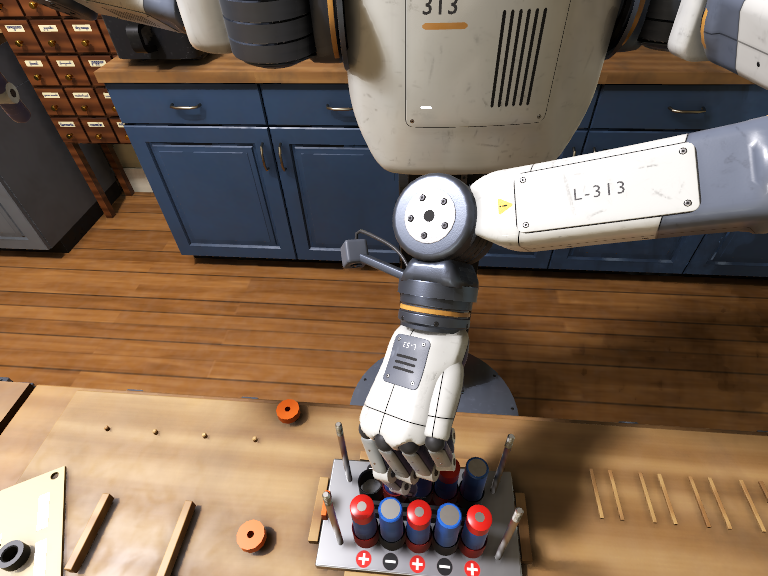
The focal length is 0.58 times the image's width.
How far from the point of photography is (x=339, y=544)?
0.434 metres

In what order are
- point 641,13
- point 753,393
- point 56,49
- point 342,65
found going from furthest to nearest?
point 56,49 > point 753,393 > point 342,65 > point 641,13

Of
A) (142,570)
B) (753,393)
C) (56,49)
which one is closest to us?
(142,570)

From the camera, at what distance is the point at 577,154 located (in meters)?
1.504

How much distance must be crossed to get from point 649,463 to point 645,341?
1378 millimetres

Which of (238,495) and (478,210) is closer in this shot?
(478,210)

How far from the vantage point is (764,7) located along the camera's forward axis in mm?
351

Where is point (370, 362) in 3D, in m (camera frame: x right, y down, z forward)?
(-0.049, 0.271, 1.664)

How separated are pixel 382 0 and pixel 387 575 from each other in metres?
0.543

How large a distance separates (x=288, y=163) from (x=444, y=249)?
140.4 cm

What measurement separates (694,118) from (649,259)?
57.5 centimetres

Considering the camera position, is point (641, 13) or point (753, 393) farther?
point (753, 393)

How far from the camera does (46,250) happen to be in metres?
2.172

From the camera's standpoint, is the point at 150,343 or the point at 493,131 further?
the point at 150,343

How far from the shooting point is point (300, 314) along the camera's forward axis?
6.048 ft

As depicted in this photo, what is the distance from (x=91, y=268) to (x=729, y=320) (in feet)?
8.795

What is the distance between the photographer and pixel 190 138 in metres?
1.594

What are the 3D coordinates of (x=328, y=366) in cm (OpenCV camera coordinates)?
(-20.1, 28.4, 165.8)

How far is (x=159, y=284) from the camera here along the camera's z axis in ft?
6.549

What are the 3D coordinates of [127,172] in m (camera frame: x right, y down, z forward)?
(-1.369, -0.616, 2.445)

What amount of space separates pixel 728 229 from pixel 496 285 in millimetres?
1651

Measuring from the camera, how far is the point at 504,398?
4.093ft

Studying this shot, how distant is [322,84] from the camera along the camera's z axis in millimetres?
1420
